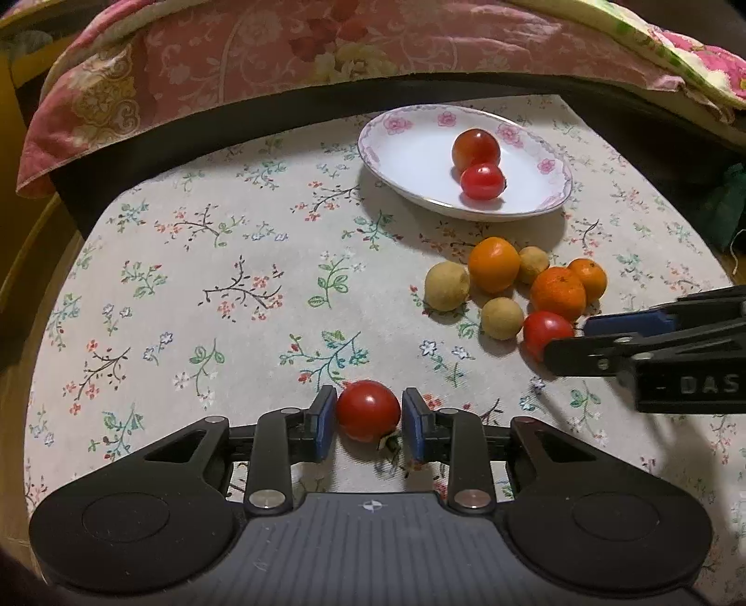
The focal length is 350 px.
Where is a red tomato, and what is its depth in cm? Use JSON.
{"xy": [367, 410], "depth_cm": 14.3}
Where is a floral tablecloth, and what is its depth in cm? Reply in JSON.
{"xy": [210, 280], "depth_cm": 21.7}
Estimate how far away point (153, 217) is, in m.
0.255
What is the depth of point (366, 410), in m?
0.144
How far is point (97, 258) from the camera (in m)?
0.221
